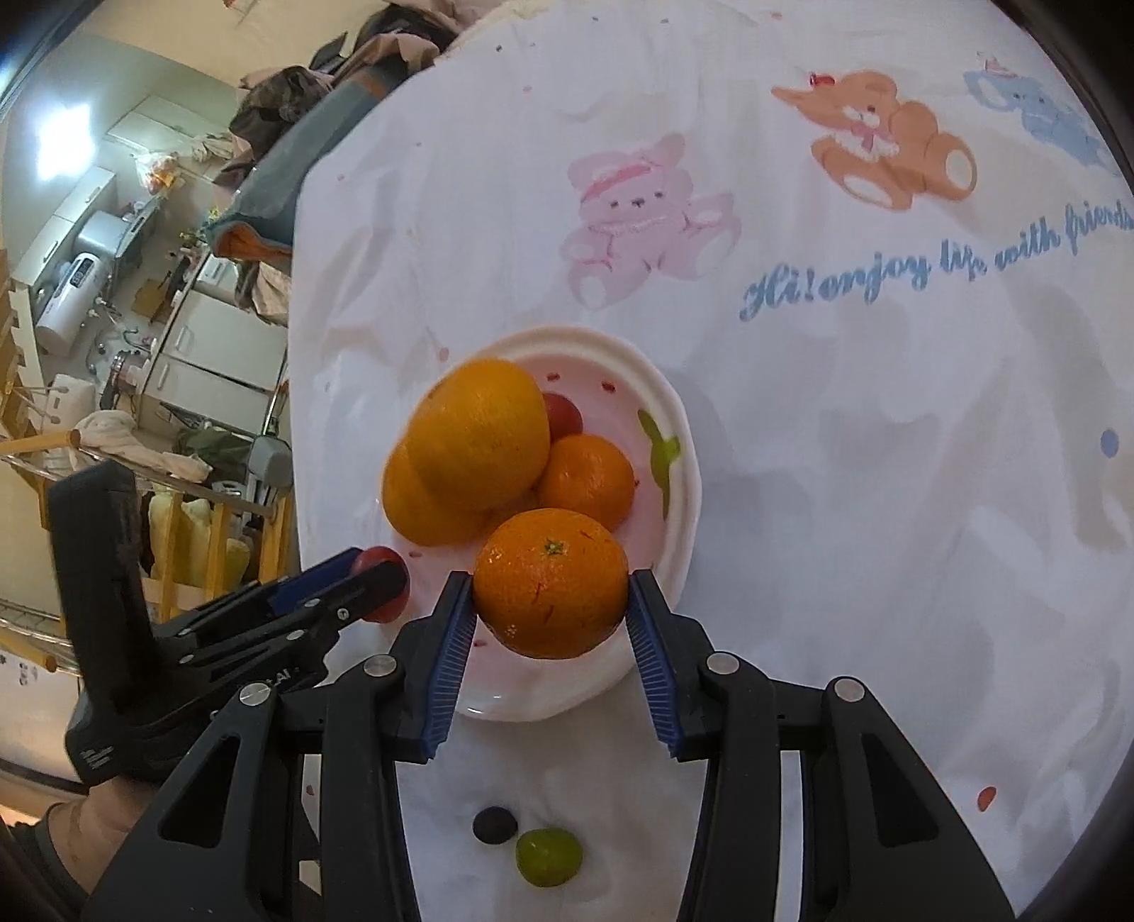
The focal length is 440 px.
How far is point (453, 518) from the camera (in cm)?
20.5
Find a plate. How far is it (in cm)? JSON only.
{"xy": [624, 398], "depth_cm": 19.3}
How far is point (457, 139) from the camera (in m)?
0.368
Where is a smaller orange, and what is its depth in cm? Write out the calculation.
Location: (588, 478)
Opposite edges: (547, 463), (634, 493)
Size in the image = sqrt((634 - 547)**2 + (493 - 463)**2) = 92 px
Physical size ~ 3.7 cm
Depth = focal length * physical size / size in the image = 440 * 3.7 / 92 = 17.7 cm
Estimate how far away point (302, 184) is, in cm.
37.9
